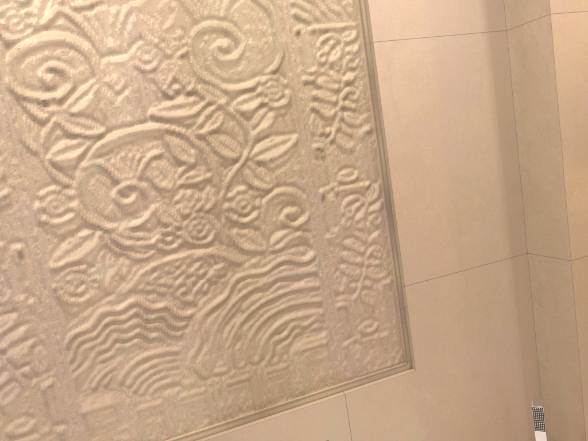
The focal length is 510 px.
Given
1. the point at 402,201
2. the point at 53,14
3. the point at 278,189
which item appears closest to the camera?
the point at 53,14

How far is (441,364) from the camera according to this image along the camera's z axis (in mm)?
1429

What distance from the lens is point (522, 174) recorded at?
147cm

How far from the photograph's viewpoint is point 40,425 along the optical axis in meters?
1.11

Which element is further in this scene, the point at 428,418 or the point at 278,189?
the point at 428,418

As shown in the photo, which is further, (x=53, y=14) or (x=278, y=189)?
(x=278, y=189)

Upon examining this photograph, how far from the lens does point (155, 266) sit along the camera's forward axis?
117cm

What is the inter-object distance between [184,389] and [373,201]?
67 cm

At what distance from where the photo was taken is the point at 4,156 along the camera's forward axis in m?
1.05

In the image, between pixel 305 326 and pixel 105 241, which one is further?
pixel 305 326

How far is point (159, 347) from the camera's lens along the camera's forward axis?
1188mm

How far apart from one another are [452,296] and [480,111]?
519 mm

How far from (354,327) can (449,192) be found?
0.45 m

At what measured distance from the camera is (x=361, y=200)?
4.37ft

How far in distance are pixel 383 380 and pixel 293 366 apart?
0.85 ft

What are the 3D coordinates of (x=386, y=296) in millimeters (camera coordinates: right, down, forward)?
(250, 205, 1381)

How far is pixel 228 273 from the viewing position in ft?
4.04

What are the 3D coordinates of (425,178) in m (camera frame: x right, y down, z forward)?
(0.35, -0.11, 1.36)

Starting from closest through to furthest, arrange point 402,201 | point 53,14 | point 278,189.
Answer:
1. point 53,14
2. point 278,189
3. point 402,201

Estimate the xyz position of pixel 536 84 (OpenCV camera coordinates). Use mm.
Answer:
(647, -362, 1359)

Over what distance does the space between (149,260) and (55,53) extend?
48cm

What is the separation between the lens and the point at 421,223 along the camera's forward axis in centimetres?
137

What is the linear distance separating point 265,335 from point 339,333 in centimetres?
20
